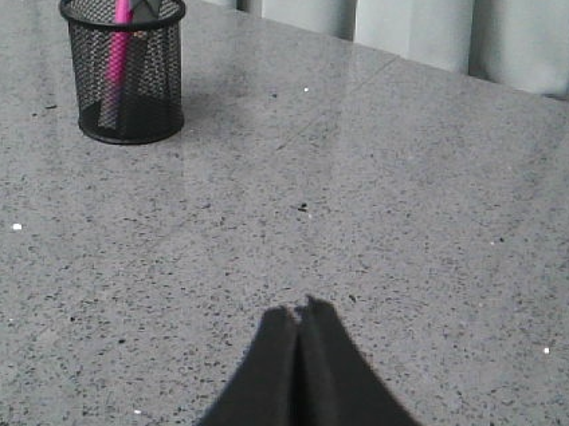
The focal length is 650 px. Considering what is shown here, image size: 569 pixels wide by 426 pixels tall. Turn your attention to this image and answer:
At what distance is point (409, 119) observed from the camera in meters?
0.557

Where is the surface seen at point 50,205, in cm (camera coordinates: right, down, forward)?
(-15.1, -0.5, 43.0)

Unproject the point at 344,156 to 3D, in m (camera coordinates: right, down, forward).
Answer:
(0.046, -0.044, 0.504)

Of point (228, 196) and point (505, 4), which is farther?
point (505, 4)

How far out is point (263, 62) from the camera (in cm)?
63.7

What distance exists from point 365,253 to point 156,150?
0.183m

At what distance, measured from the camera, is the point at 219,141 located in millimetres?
509

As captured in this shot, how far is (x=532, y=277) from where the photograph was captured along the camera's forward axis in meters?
0.400

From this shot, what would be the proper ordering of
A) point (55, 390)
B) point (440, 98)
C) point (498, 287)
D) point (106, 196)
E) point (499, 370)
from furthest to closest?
point (440, 98) → point (106, 196) → point (498, 287) → point (499, 370) → point (55, 390)

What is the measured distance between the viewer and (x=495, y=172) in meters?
0.497

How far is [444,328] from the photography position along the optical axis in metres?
0.361

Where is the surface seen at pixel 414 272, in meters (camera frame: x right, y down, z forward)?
(0.078, 0.036, 0.397)

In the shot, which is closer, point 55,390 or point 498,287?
point 55,390

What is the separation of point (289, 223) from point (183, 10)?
17.9 cm

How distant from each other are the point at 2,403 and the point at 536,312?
11.02 inches

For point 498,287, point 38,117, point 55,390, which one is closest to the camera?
point 55,390

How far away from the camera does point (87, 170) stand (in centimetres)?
46.5

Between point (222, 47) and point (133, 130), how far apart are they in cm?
20.5

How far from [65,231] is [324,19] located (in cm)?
41.3

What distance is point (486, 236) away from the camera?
1.411 feet

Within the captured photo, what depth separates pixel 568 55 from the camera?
611 mm

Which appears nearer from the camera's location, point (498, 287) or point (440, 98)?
point (498, 287)

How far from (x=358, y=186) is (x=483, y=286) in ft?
0.394
